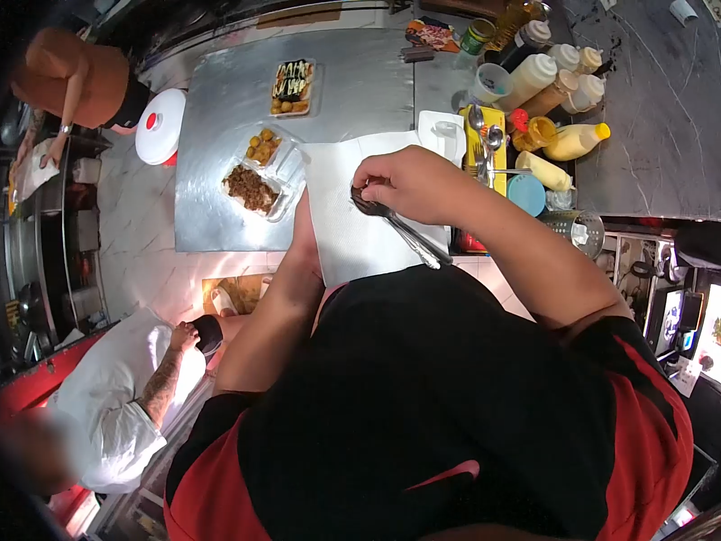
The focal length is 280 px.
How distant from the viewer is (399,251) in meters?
0.385

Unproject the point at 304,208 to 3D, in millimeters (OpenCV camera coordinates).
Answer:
(-76, -82, 358)

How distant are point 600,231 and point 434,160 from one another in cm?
51.1

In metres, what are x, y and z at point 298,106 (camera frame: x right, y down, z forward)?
(-0.159, -0.382, 0.561)

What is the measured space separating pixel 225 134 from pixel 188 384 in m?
0.707

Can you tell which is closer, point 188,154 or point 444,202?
point 444,202

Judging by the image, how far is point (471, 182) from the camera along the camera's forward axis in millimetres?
278

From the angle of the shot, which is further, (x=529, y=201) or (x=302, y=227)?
(x=529, y=201)

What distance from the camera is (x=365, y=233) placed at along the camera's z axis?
39.4 centimetres

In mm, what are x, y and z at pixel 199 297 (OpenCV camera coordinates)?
(-937, 144, 1393)

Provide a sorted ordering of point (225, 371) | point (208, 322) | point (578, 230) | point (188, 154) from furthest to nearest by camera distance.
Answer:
point (208, 322), point (188, 154), point (578, 230), point (225, 371)

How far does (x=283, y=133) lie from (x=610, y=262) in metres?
1.872

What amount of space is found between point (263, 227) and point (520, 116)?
0.649m

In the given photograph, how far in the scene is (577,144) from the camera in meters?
0.447

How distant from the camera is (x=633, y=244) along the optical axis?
3.221 ft

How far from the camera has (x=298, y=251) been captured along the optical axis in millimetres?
374

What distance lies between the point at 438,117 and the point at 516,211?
0.355 m

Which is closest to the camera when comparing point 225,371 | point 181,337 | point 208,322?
point 225,371

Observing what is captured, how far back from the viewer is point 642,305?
100.5 centimetres

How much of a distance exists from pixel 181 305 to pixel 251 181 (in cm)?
118.1

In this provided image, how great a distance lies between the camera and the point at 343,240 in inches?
15.13

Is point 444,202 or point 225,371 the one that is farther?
point 225,371

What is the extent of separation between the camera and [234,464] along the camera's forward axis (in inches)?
6.11
